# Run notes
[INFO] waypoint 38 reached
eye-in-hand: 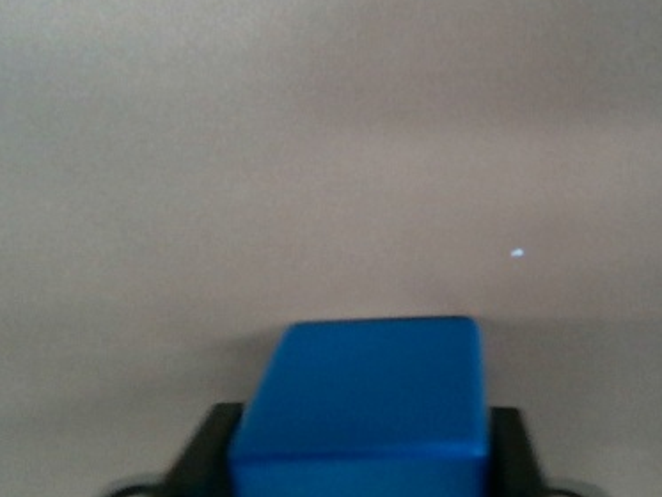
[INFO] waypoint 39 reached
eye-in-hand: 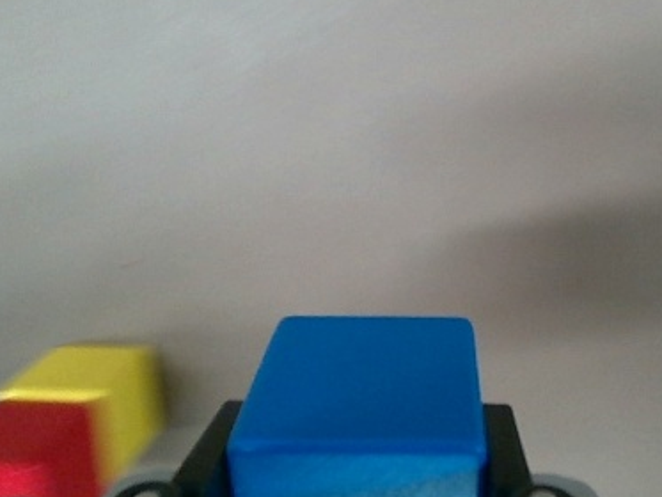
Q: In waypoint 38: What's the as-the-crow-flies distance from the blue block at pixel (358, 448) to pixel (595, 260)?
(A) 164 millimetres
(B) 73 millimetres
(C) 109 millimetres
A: (B) 73 millimetres
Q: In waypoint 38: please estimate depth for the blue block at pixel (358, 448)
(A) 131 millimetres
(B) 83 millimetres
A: (A) 131 millimetres
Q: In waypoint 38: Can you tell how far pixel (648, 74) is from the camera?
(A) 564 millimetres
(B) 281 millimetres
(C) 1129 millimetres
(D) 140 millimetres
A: (D) 140 millimetres
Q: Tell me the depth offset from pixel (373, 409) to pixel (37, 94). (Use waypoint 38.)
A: 24 millimetres
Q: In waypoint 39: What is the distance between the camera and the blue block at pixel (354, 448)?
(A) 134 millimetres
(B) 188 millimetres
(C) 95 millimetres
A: (A) 134 millimetres
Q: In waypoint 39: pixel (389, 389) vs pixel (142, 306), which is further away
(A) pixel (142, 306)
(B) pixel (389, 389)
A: (A) pixel (142, 306)
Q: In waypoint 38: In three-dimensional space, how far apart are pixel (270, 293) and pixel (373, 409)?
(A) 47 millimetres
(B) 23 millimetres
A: (A) 47 millimetres
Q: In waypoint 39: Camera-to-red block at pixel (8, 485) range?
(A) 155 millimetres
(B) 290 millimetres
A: (B) 290 millimetres
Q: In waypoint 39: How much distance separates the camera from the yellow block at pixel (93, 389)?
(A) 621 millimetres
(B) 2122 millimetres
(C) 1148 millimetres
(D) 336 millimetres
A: (D) 336 millimetres
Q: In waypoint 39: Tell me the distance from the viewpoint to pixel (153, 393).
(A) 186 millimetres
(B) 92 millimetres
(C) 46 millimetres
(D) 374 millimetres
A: (D) 374 millimetres
